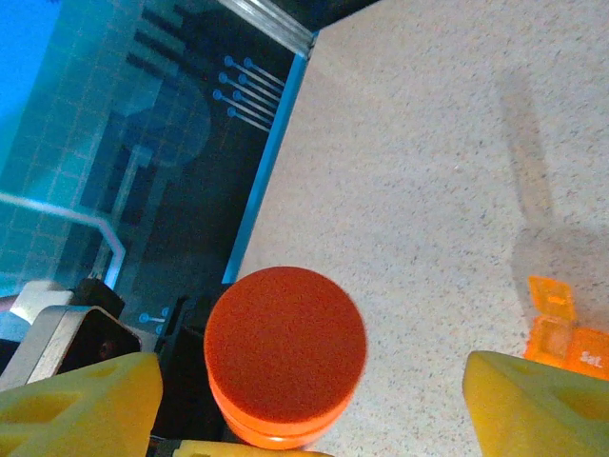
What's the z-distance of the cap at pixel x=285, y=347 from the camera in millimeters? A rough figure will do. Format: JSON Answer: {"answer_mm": 110}
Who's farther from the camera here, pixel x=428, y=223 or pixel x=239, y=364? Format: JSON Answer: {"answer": "pixel x=428, y=223"}
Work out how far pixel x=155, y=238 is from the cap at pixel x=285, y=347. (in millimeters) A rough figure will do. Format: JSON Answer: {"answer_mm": 674}
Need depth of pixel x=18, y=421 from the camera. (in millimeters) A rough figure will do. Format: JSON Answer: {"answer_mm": 67}
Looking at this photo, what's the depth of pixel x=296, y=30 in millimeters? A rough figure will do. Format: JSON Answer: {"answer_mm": 804}
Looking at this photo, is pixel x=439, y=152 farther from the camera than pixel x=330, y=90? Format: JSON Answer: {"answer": false}
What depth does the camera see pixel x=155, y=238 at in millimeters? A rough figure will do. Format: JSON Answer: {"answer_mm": 720}
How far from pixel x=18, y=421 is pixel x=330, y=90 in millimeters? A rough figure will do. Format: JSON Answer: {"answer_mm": 667}
